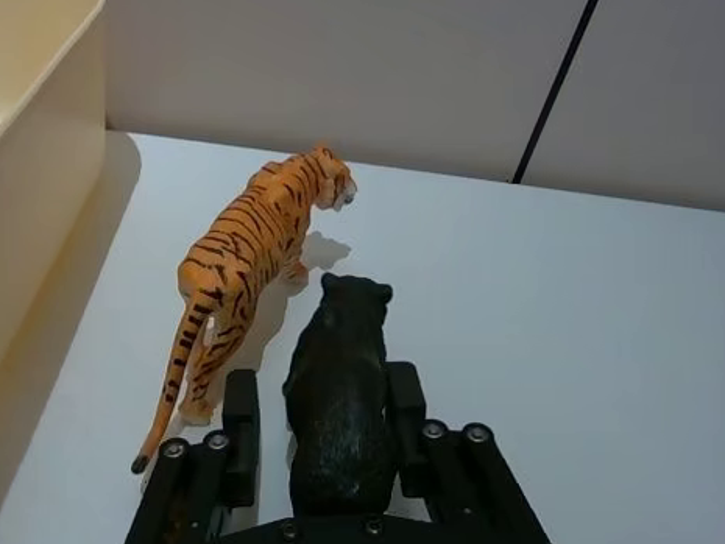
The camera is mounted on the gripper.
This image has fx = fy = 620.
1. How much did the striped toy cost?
Can't tell from the photo.
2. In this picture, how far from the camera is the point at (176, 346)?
0.165m
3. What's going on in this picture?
A toy tiger stands on a white surface near a pale yellow container, while a black animal figure sits between the black jaws of a gripper.
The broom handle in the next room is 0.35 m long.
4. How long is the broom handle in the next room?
0.35 m
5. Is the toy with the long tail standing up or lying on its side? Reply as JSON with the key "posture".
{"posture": "standing"}
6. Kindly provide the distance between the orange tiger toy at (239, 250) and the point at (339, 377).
0.047m
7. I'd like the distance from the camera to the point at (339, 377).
0.156m
